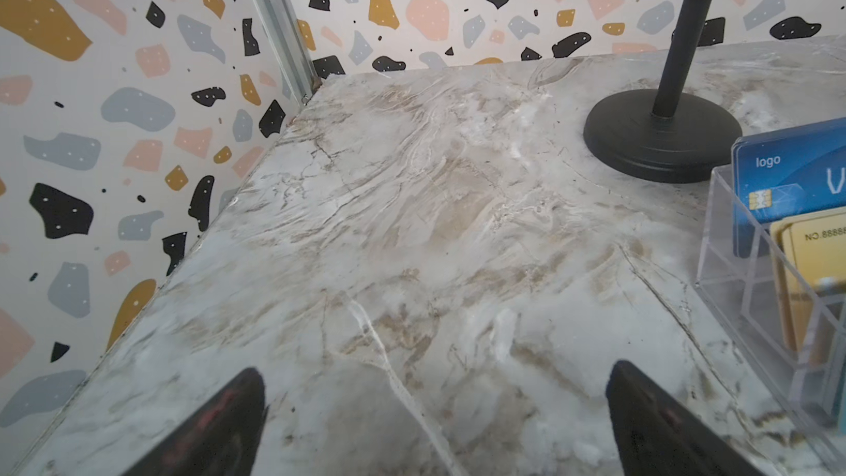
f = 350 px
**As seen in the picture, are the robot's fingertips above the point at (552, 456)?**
yes

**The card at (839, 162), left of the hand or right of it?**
right

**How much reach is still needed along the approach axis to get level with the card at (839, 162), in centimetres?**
9.0 centimetres

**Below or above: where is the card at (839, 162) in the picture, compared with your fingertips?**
above

